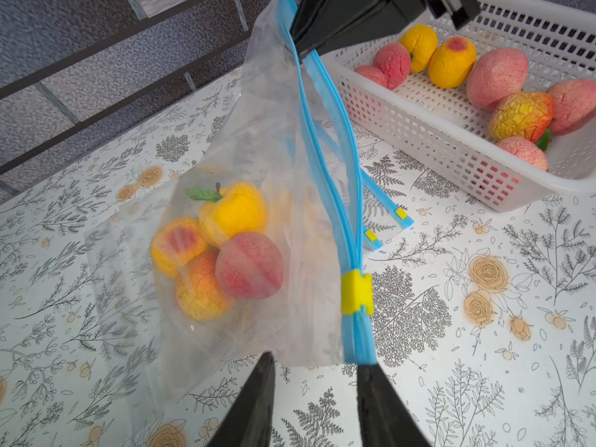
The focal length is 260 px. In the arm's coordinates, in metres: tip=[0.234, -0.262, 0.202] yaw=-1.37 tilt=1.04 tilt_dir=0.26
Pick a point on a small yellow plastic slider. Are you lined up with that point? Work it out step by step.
Small yellow plastic slider: pixel (356, 284)
Going straight down, the gripper lands at: (333, 380)
Gap right in the picture ≈ 0.018 m
Gap up in the picture ≈ 0.023 m
Picture right, in the arm's axes = (cos(yaw), sin(yaw)) = (cos(-1.37), sin(-1.37)) = (0.199, -0.980)
Picture up, in the arm's axes = (-sin(yaw), cos(yaw)) = (0.980, 0.199)
Move = gap right · picture right + gap up · picture up = 0.018 · (0.199, -0.980) + 0.023 · (0.980, 0.199) = (0.026, -0.013) m
Goal = tip + move = (0.234, -0.262) + (0.026, -0.013) = (0.260, -0.275) m
Distance to move = √(0.026² + (-0.013)²) = 0.029 m
Lined up (within 0.02 m)? 0.029 ≥ 0.02, so no
